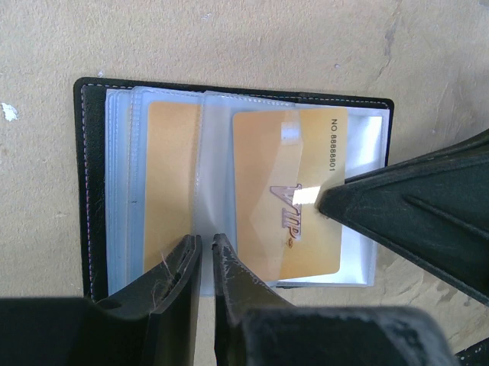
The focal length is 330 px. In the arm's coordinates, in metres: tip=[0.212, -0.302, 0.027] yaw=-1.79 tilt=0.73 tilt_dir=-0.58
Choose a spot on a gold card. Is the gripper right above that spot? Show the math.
Gold card: at (284, 191)
Going straight down, the gripper lands at: (197, 231)
Gap right in the picture ≈ 0.039 m
Gap up in the picture ≈ 0.022 m
Picture right, in the arm's axes = (cos(yaw), sin(yaw)) = (cos(-1.79), sin(-1.79)) = (-0.217, -0.976)
Picture up, in the arm's axes = (-sin(yaw), cos(yaw)) = (0.976, -0.217)
Move = gap right * picture right + gap up * picture up = 0.039 * (-0.217, -0.976) + 0.022 * (0.976, -0.217) = (0.013, -0.043) m
Goal = tip + move = (0.212, -0.302) + (0.013, -0.043) = (0.225, -0.345) m
Distance to move = sqrt(0.013^2 + (-0.043)^2) = 0.045 m
Lined up (within 0.02 m)? 0.045 >= 0.02, so no
